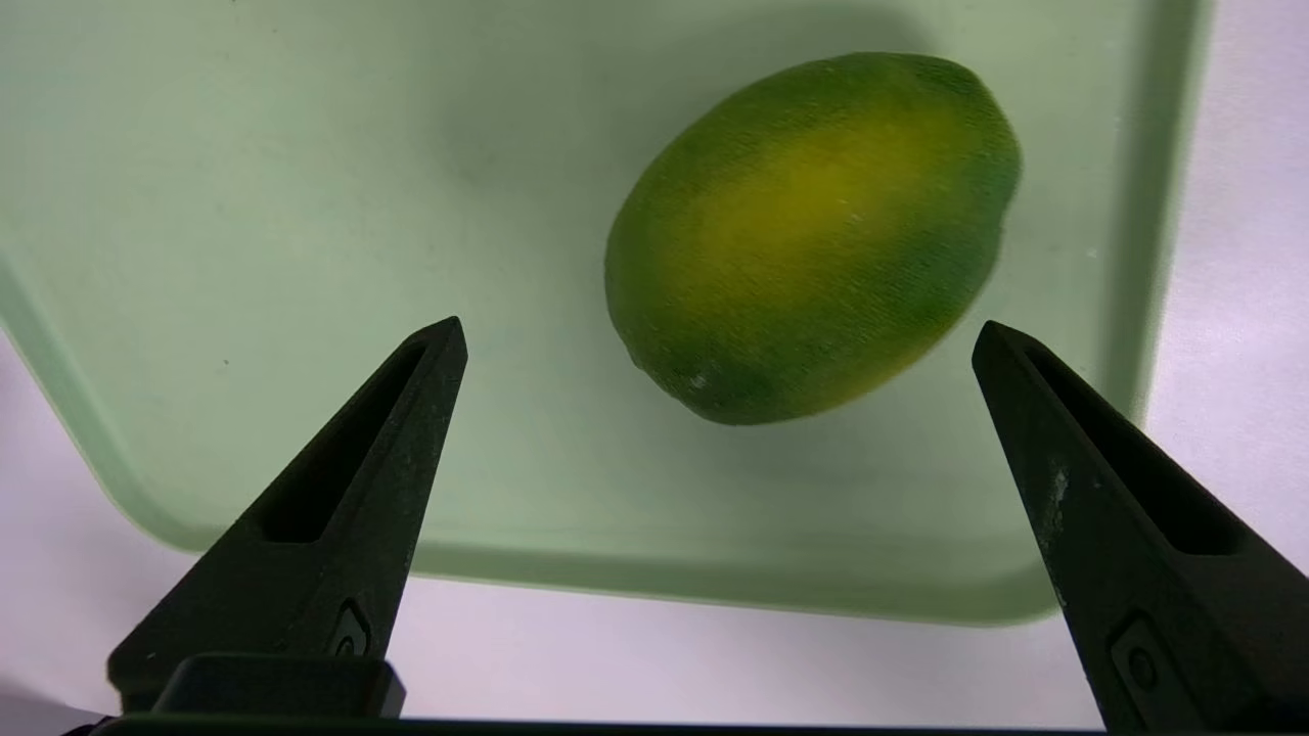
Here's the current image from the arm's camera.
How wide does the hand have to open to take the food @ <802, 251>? About 7.8 centimetres, judging by the image.
